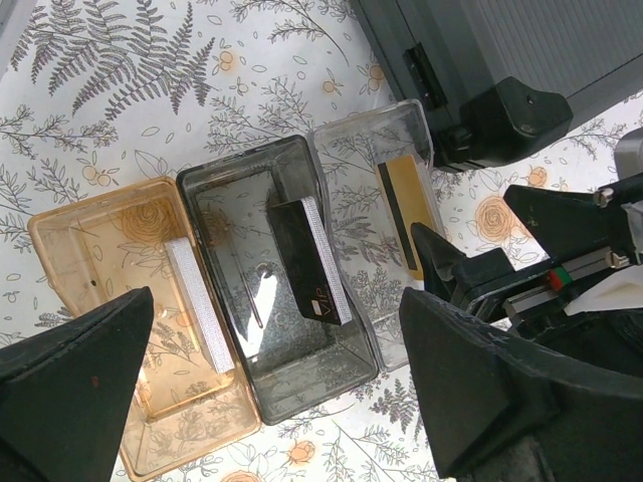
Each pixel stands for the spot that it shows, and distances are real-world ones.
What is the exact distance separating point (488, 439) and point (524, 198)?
0.215 metres

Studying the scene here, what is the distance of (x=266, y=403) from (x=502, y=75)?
0.799 ft

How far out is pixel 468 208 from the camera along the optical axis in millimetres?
371

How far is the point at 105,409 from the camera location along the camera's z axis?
0.339 feet

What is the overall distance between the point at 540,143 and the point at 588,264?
5.01 inches

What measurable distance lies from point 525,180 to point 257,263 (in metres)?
0.245

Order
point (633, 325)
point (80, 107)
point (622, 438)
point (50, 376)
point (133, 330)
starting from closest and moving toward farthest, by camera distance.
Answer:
point (622, 438) → point (50, 376) → point (133, 330) → point (633, 325) → point (80, 107)

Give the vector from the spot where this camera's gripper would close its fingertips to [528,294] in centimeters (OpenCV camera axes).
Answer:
(9.3, 0.0, 2.2)

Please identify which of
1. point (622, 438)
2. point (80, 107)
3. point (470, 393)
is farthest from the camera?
point (80, 107)

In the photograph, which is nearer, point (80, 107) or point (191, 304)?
point (191, 304)

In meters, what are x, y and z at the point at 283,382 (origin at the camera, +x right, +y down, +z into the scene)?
(-0.027, 0.100, 0.303)

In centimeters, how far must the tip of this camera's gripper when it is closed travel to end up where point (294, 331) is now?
18.7

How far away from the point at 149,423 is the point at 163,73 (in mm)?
247

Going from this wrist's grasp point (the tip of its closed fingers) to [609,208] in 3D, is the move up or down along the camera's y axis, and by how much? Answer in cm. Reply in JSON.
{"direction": "up", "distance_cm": 3.0}

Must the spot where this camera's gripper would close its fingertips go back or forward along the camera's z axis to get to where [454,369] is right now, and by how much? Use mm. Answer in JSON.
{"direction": "back", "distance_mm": 42}

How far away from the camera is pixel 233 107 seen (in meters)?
0.307

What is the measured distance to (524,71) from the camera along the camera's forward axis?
26.2cm

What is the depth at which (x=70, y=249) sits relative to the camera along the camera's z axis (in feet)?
0.859

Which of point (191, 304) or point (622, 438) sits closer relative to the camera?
point (622, 438)

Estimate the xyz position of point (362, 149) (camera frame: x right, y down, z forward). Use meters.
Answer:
(0.030, -0.071, 0.339)

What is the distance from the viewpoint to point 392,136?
0.340 m

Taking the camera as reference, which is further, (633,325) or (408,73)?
(408,73)

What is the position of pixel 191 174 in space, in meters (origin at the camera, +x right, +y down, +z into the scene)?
(-0.072, -0.037, 0.233)

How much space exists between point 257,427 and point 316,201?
0.459ft

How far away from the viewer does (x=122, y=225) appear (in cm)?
28.6

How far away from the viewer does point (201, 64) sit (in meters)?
0.299

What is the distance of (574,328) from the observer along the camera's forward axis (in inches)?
6.93
